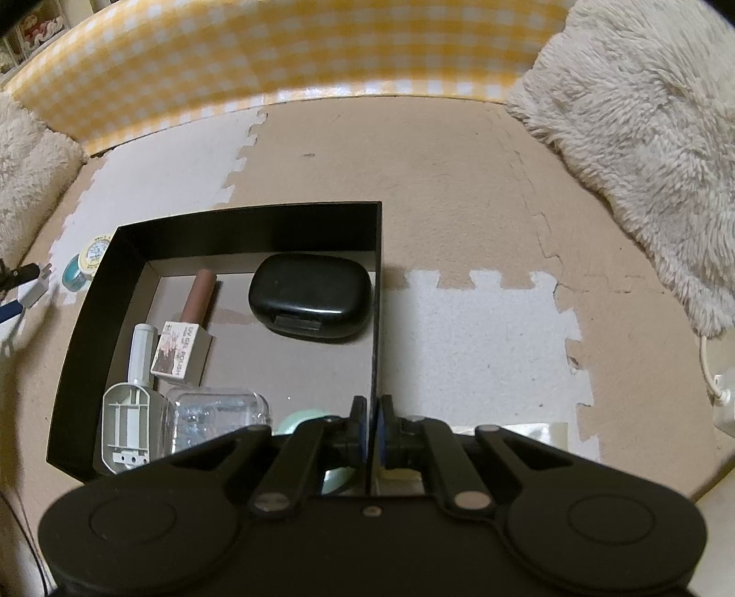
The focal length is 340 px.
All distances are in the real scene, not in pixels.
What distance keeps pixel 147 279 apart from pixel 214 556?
10.46 inches

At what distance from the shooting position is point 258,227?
8.15 inches

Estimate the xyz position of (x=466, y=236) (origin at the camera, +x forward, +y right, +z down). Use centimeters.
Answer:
(26.1, 7.2, -6.5)

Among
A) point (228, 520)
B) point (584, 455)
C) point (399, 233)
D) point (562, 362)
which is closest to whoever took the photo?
point (228, 520)

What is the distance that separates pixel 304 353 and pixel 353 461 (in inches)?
5.29

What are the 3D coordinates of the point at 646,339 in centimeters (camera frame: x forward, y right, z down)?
(21.3, 22.0, 1.7)

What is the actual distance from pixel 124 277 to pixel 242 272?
9.8 centimetres

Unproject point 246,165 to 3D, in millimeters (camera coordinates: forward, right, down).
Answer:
(320, -137, -162)

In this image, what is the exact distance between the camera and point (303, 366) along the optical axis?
0.706 ft

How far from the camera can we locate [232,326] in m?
0.23

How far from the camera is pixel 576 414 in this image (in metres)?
0.19

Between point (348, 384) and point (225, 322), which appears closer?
point (348, 384)

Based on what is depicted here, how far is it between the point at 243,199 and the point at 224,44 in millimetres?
220

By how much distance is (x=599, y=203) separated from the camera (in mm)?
278

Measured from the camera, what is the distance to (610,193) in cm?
25.1

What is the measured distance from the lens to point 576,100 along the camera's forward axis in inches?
9.64

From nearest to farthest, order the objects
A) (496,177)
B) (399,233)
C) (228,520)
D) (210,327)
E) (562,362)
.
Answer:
(228,520) < (562,362) < (210,327) < (399,233) < (496,177)

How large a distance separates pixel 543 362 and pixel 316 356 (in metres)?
0.15

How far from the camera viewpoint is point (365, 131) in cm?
33.4

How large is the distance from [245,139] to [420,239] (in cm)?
25.6

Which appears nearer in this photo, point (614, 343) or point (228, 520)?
point (228, 520)

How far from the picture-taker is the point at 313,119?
354 millimetres

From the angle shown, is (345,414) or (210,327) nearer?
(345,414)
